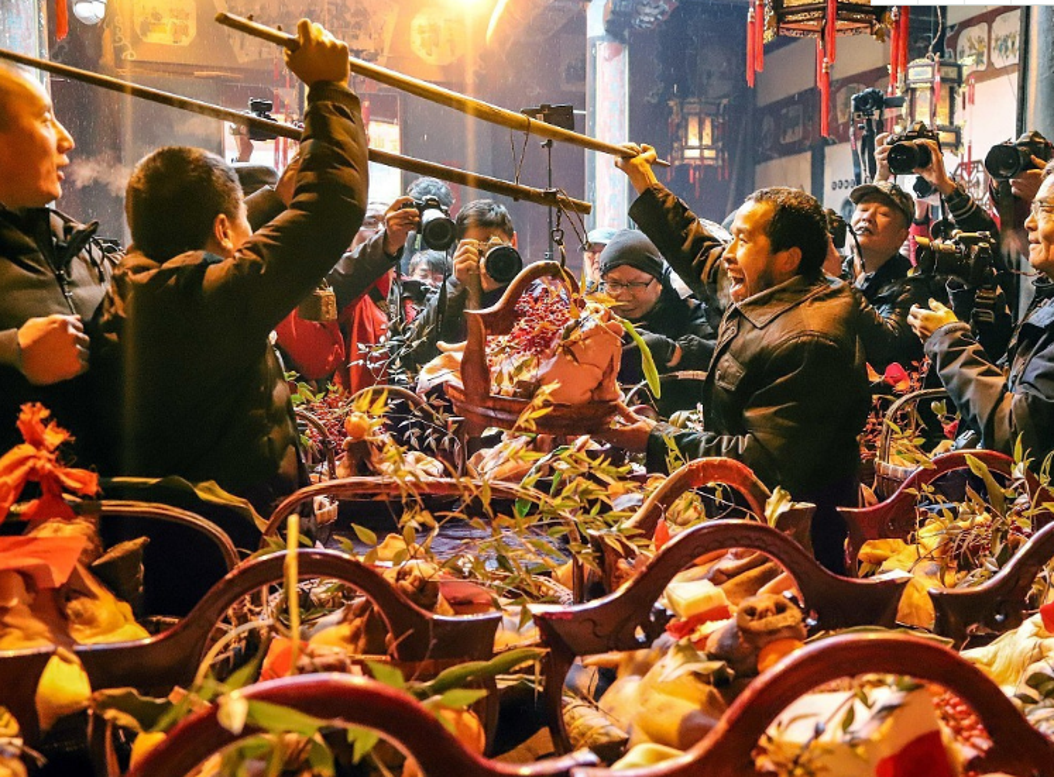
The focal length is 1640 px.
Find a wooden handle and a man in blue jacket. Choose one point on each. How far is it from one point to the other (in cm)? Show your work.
Wooden handle: pixel (440, 93), depth ≈ 420.4 cm
Man in blue jacket: pixel (227, 295), depth ≈ 385.6 cm
Difference across the image ≈ 72.3 cm
Depth difference = 420.4 - 385.6 = 34.8 cm
Straight-line distance = sqrt(difference across the image^2 + depth difference^2) = sqrt(72.3^2 + 34.8^2) = 80.2 cm
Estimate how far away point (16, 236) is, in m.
3.953
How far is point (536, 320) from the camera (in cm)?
487.9
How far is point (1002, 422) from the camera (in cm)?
469.2
